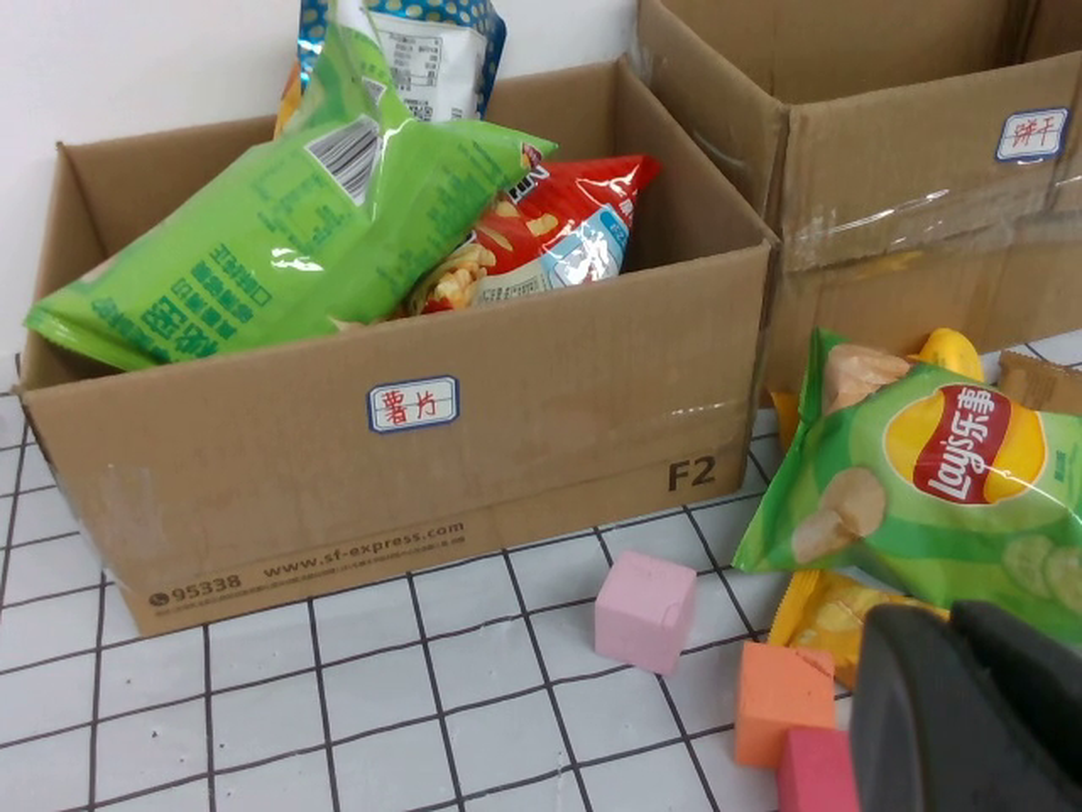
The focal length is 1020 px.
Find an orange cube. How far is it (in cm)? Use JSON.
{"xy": [786, 684], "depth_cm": 40.4}
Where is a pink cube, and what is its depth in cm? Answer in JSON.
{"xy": [644, 613], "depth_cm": 43.4}
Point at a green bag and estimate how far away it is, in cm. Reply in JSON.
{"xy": [937, 486], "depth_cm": 43.2}
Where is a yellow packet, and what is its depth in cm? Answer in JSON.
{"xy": [824, 608], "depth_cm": 44.9}
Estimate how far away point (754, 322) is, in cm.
45.0
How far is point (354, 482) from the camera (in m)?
0.443
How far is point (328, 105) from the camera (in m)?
0.430
